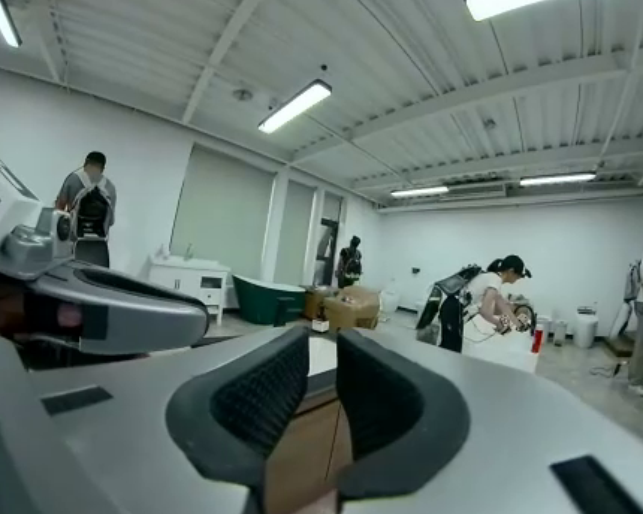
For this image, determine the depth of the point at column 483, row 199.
About 12.5 ft.
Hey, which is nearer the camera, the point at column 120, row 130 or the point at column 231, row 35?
The point at column 231, row 35.
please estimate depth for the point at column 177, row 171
About 9.3 ft.
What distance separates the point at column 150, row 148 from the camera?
About 8.2 ft.
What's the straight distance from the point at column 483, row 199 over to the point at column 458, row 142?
About 6.0 ft.
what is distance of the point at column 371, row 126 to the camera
About 8.0 ft.
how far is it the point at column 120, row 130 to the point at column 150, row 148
About 1.6 ft.
